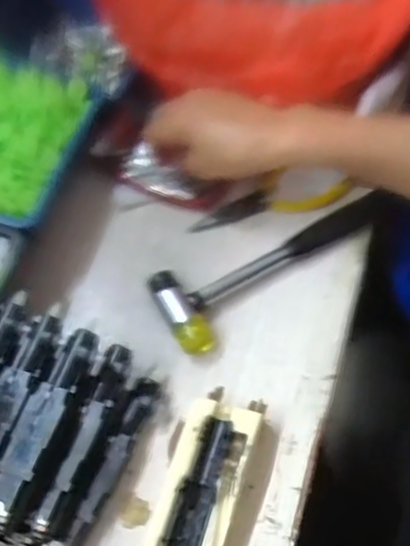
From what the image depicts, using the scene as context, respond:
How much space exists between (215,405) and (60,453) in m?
0.098

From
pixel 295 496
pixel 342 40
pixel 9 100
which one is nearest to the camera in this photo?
pixel 295 496

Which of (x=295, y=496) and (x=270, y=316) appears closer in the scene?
(x=295, y=496)

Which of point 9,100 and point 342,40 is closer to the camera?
point 342,40

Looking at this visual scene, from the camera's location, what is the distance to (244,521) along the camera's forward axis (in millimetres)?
377

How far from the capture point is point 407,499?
0.471 m

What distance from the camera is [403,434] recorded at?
0.507 metres

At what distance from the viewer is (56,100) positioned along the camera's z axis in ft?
1.594

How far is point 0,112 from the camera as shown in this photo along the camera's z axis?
0.478 metres

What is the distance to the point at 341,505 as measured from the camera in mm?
488

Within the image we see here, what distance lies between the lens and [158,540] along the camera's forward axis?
36.0 cm

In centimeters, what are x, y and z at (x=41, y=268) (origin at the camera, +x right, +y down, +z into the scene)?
(-12.3, -0.4, 46.7)

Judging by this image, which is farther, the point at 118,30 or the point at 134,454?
the point at 118,30

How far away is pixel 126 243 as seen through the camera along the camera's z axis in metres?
0.485

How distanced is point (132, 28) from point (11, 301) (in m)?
0.231

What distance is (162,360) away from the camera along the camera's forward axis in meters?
0.436

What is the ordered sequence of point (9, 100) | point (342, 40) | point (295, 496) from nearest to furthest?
point (295, 496) < point (342, 40) < point (9, 100)

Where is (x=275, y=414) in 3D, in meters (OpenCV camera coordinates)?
(0.048, 0.094, 0.404)

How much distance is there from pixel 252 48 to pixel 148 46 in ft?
0.296

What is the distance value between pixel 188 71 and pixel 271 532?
0.340 meters

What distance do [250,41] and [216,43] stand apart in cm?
2.7

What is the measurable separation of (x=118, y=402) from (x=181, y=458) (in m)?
0.056

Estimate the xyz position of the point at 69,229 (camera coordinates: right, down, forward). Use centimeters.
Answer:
(-10.6, -3.5, 48.7)
